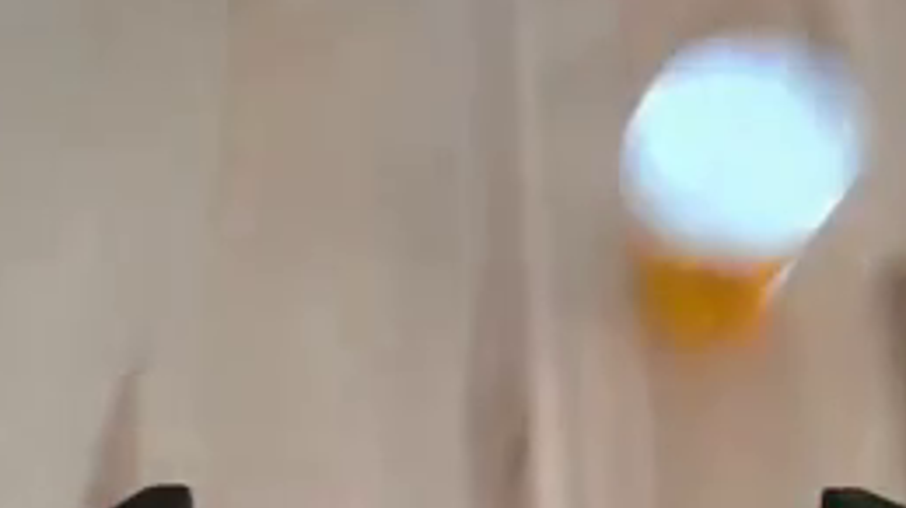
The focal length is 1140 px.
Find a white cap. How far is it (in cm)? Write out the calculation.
Location: (739, 145)
Edge pixels: (624, 147), (862, 147)
Apparent size = 862 - 624 = 238 px
Actual size ≈ 4.8 cm
Distance from the camera = focal length · actual size / apparent size = 1140 · 4.8 / 238 = 23.0 cm
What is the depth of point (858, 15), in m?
0.313
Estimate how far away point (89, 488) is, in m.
0.290
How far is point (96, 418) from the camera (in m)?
0.297
